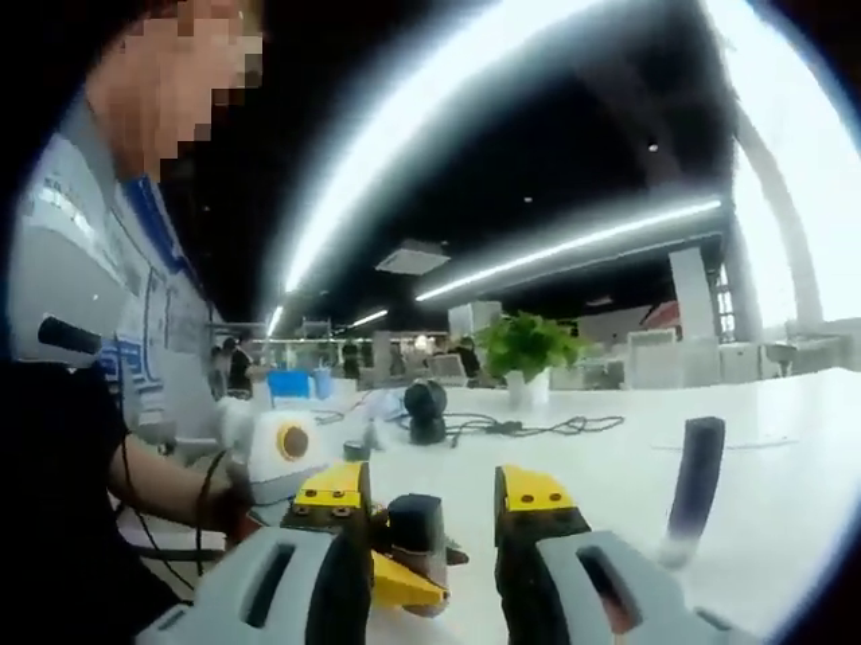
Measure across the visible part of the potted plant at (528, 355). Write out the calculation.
Physical span ≈ 27.8 cm
Edge pixels: (499, 377), (569, 326)
Span in pixels = sqrt((569 - 499)^2 + (377 - 326)^2) = 87 px
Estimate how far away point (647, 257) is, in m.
3.982
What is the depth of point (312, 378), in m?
1.400
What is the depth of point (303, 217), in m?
2.842
